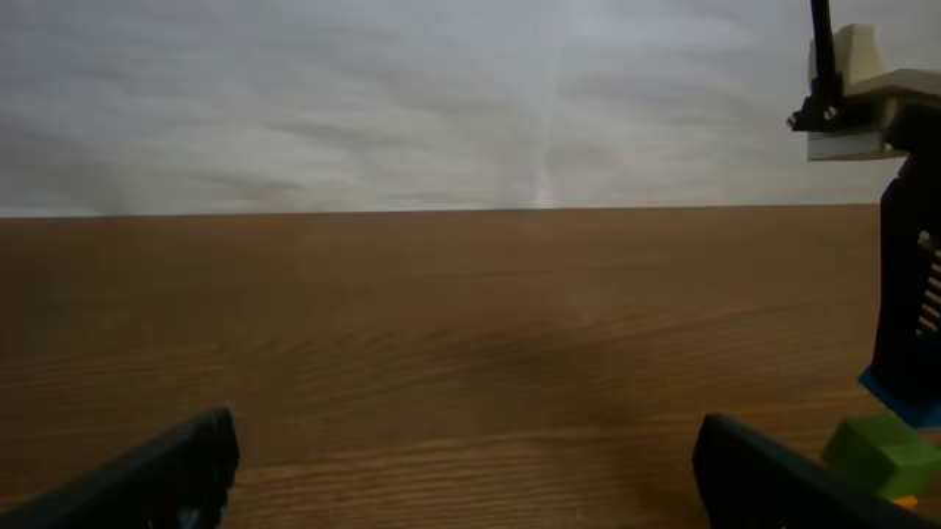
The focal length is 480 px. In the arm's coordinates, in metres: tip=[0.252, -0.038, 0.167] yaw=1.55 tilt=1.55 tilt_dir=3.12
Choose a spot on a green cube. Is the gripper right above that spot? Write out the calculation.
Green cube: at (879, 456)
Where the gripper would land: below the image
Offset right in the image ≈ 0.199 m
Offset up in the image ≈ 0.099 m
Image right, in the arm's axes = (cos(yaw), sin(yaw)) = (cos(1.55), sin(1.55)) = (0.021, 1.000)
Image up, in the arm's axes = (-sin(yaw), cos(yaw)) = (-1.000, 0.021)
Move = offset right × image right + offset up × image up = 0.199 × (0.021, 1.000) + 0.099 × (-1.000, 0.021) = (-0.095, 0.201) m
New position = tip + move = (0.252, -0.038) + (-0.095, 0.201) = (0.157, 0.163) m
Length of the move = √((-0.095)² + 0.201²) = 0.222 m
Lined up (within 0.02 m)? 0.222 ≥ 0.02, so no
